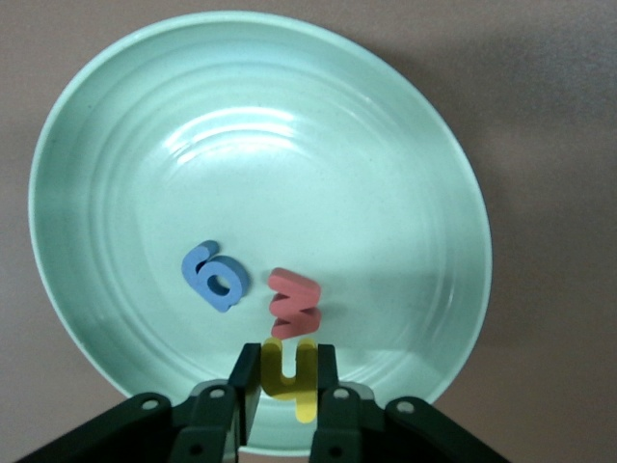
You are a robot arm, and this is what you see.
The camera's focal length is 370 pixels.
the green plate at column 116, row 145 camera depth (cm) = 16
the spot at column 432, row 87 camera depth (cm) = 14
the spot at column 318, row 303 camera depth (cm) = 18
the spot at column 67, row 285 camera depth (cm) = 18
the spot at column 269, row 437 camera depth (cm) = 19
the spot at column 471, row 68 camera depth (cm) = 14
